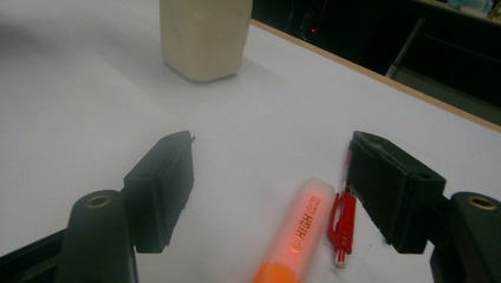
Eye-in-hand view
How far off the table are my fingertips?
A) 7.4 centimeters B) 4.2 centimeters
A
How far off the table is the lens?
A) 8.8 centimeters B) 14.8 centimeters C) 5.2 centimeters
B
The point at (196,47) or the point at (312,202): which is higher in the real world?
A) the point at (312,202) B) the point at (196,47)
B
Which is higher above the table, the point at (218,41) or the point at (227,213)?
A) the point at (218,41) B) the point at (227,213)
A
